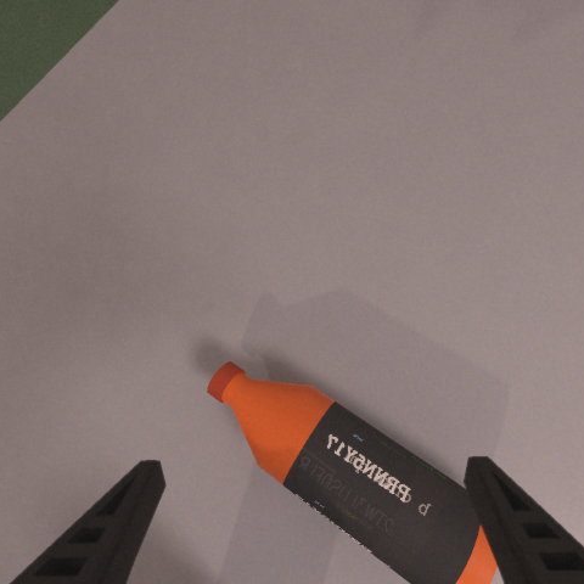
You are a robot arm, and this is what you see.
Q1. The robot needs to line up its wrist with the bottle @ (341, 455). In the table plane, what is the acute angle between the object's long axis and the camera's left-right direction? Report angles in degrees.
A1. 34

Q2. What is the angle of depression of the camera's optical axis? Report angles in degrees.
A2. 69

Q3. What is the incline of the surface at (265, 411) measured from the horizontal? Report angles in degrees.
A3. 27

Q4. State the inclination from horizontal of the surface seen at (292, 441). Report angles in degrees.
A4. 3

